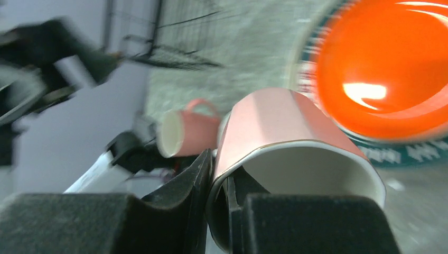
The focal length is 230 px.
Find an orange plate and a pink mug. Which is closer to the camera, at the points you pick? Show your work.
Orange plate: pixel (381, 60), depth: about 23.6 cm
Pink mug: pixel (187, 129), depth: about 37.7 cm
Depths: 23.6 < 37.7
Closer to the camera: orange plate
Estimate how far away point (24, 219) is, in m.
0.032
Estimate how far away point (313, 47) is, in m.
0.288
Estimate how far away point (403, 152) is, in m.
0.217
